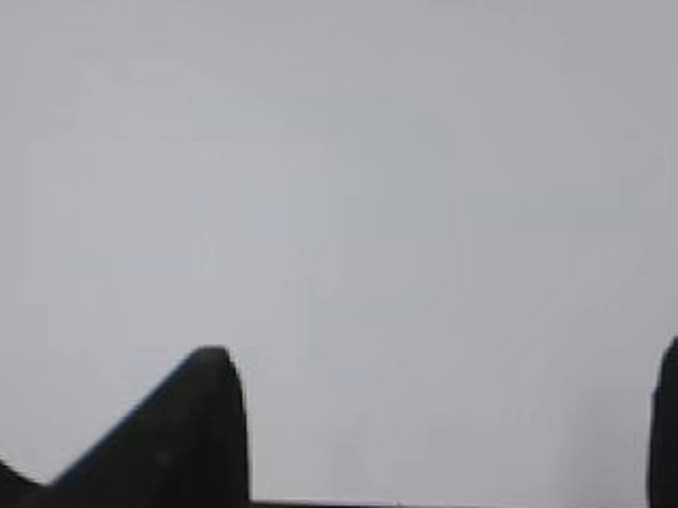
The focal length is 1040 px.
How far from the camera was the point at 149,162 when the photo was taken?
344mm

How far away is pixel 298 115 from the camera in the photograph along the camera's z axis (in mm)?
344

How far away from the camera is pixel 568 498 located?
29.8 centimetres

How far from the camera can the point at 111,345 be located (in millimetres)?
327

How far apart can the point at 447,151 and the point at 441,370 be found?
71mm

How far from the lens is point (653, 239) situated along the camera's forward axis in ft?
1.044

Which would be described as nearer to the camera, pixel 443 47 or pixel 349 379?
pixel 349 379

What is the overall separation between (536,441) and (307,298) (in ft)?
0.268

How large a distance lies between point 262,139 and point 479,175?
0.071 m

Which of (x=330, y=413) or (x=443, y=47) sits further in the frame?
(x=443, y=47)

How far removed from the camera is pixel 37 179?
13.63 inches

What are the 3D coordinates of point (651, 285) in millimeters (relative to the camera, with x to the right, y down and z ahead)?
(96, 10, 314)

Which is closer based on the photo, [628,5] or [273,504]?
[273,504]

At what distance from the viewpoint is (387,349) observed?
31.7 cm

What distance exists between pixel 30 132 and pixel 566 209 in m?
0.174

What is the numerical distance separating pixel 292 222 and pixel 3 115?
0.335ft

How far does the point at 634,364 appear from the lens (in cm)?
30.7

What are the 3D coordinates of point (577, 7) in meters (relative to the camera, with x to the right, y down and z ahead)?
(0.081, -0.084, 0.345)

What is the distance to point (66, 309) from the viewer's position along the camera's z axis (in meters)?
0.332

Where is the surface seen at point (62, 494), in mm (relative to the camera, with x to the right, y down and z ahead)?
(-22, 20, 91)

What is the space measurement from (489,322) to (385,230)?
44mm
